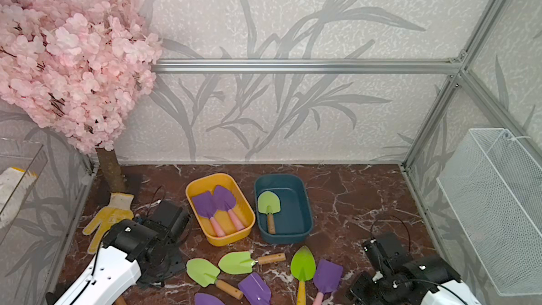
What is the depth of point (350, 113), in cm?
112.2
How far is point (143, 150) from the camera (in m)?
1.234
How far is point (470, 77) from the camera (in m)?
0.939
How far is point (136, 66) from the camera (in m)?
0.805
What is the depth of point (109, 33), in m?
0.714
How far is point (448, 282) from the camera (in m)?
0.527
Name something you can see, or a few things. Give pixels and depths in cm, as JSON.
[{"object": "green square shovel wooden handle", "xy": [268, 203], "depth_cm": 110.8}, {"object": "pink cherry blossom tree", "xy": [77, 57], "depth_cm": 67.2}, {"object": "yellow storage box", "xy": [224, 215], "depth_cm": 108.1}, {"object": "green trowel yellow handle", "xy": [302, 265], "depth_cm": 96.9}, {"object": "white wire mesh basket", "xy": [531, 244], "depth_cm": 62.0}, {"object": "dark teal storage box", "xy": [294, 224], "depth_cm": 104.6}]
